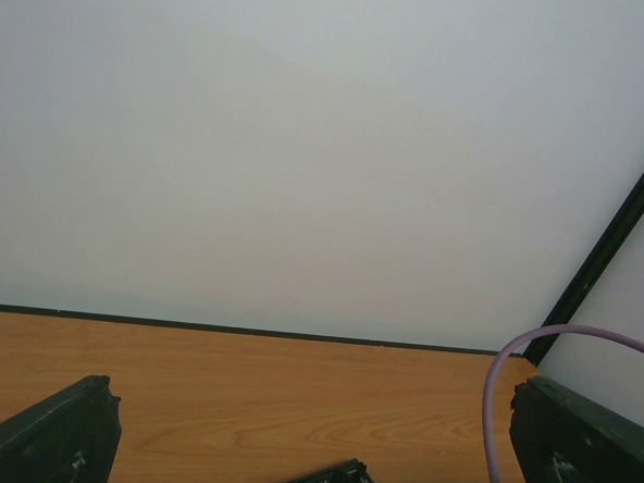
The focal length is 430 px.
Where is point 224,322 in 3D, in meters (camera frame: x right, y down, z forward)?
(-0.159, 0.132, 0.685)

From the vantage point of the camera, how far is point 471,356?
2.816ft

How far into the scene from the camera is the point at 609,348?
2.794 ft

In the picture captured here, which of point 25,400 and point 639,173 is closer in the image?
point 25,400

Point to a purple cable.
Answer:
(487,423)

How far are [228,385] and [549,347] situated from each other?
0.758 metres

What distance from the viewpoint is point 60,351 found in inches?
19.65

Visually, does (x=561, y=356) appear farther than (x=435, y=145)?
Yes

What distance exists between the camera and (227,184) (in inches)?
22.90

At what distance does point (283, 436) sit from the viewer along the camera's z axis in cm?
50.5

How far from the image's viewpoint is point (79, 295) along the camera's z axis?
0.586 meters

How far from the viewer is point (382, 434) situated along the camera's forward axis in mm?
569

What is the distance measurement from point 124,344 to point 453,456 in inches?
18.45

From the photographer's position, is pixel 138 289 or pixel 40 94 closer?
pixel 40 94

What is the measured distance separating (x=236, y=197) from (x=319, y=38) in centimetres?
23.2

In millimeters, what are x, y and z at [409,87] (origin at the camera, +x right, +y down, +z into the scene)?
(122, -215, 600)

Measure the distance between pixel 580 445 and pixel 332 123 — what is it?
55.3cm

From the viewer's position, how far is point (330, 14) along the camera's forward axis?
20.60 inches
